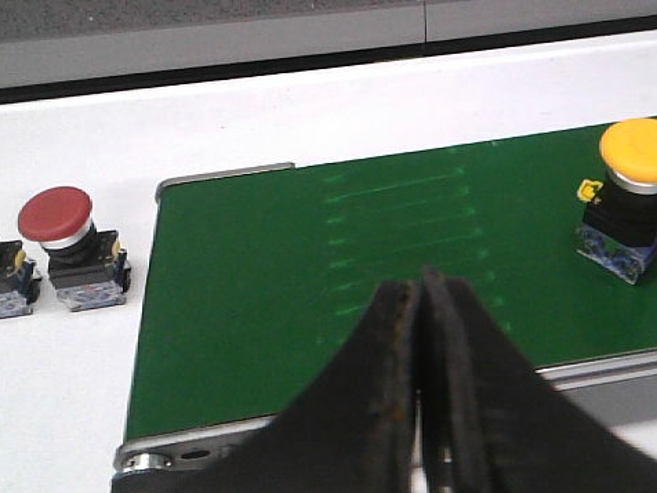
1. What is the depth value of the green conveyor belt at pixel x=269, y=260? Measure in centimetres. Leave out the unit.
34.9
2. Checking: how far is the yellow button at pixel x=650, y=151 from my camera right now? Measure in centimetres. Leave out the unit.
29.0
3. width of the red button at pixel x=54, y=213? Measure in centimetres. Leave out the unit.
3.8
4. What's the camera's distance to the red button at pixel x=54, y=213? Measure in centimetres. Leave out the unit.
37.1
